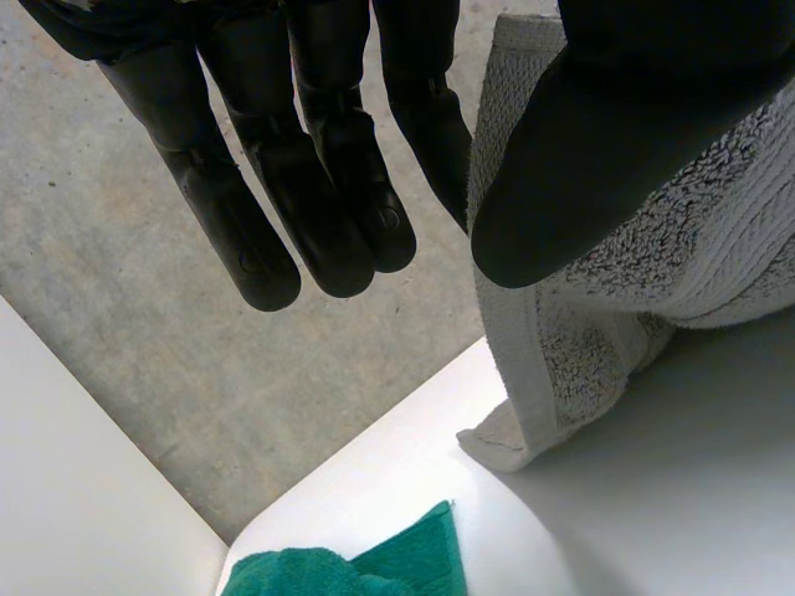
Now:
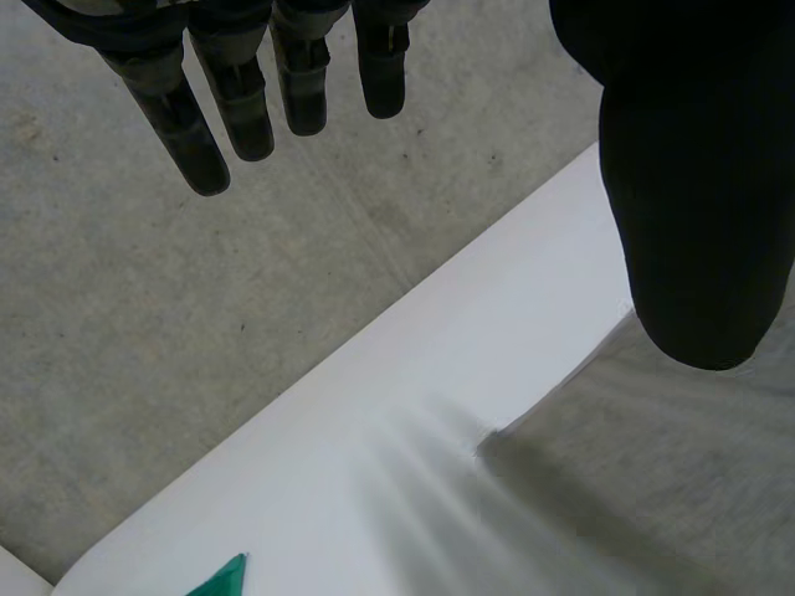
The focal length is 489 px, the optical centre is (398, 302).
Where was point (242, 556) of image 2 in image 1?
[447, 502]
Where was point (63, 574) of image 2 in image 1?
[237, 536]
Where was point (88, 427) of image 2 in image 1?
[260, 400]
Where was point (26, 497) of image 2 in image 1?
[208, 461]
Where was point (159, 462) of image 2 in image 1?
[319, 437]
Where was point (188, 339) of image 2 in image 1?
[347, 319]
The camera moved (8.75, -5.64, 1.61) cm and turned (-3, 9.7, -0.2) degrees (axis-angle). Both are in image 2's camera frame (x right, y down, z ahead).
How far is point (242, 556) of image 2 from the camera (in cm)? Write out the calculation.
Same point in image 1: (447, 502)
Lens distortion: small
Corrected for the turn = (447, 502) rotated by (3, -9.7, 0.2) degrees = (363, 472)
Shift in x = 363 - 242 = 121 px
Pixels from centre = 363 - 398 = -35 px
Depth = (focal length × move right - pixels from centre × move ahead) / shift = (489 × 8.75 - (-35) × 1.61) / 121 = (4278.75 - (-56.35)) / 121 = 4335.1 / 121 = 35.8 cm
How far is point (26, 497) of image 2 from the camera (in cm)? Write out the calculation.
Same point in image 1: (208, 461)
Lens distortion: small
Corrected for the turn = (208, 461) rotated by (3, -9.7, 0.2) degrees = (109, 445)
Shift in x = 109 - 26 = 83 px
Pixels from centre = 109 - 398 = -289 px
Depth = (focal length × move right - pixels from centre × move ahead) / shift = (489 × 8.75 - (-289) × 1.61) / 83 = (4278.75 - (-465.29)) / 83 = 4744.04 / 83 = 57.2 cm
